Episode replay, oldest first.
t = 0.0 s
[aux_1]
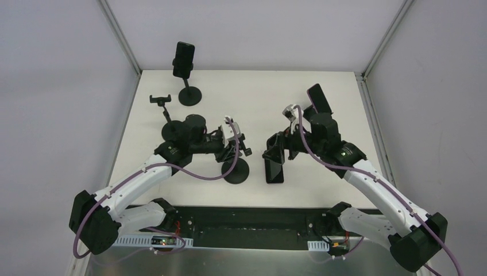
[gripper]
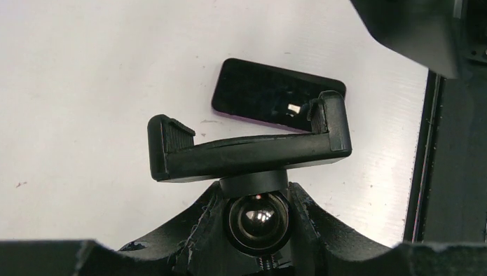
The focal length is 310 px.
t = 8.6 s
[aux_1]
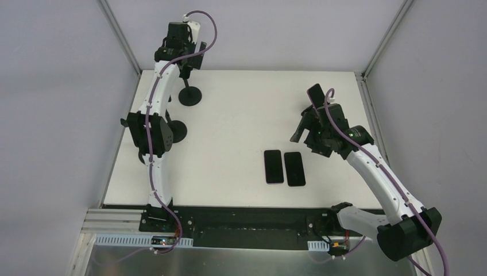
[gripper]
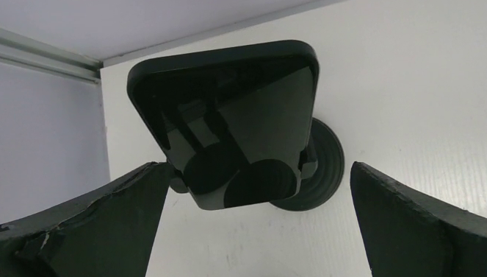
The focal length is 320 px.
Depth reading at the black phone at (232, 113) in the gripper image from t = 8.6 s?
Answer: Its depth is about 13.3 cm.
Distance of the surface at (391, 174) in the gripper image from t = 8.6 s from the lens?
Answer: It's roughly 34.7 cm from the lens.
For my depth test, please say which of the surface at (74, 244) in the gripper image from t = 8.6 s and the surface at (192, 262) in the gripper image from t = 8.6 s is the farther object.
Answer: The surface at (192, 262) in the gripper image from t = 8.6 s, by depth.
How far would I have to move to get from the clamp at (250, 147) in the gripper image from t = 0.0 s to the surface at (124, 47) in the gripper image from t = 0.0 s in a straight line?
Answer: The distance is about 33.1 cm.
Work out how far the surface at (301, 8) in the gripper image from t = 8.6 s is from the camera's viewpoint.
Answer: The camera is 40.1 cm from the surface at (301, 8) in the gripper image from t = 8.6 s.
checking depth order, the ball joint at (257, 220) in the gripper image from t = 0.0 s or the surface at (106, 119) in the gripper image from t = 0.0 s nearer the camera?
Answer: The ball joint at (257, 220) in the gripper image from t = 0.0 s is nearer the lens.
